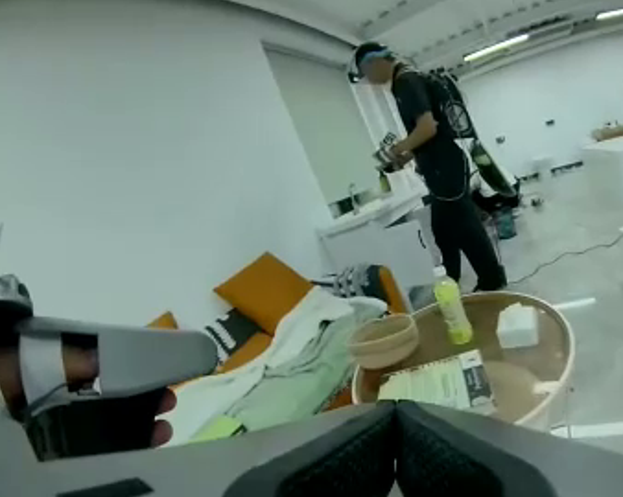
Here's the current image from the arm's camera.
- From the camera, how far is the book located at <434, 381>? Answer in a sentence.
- The book located at <434, 381> sits about 52.7 cm away.
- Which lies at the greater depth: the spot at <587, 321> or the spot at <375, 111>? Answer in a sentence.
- The spot at <375, 111> is further away.
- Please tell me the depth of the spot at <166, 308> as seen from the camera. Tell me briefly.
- Estimated at 128.9 cm.
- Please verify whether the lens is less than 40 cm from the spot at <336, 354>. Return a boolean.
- False
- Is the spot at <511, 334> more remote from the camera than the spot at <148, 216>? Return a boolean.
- False
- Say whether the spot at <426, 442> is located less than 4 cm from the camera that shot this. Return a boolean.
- False
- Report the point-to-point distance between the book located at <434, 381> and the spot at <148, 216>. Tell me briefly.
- About 139.9 cm.
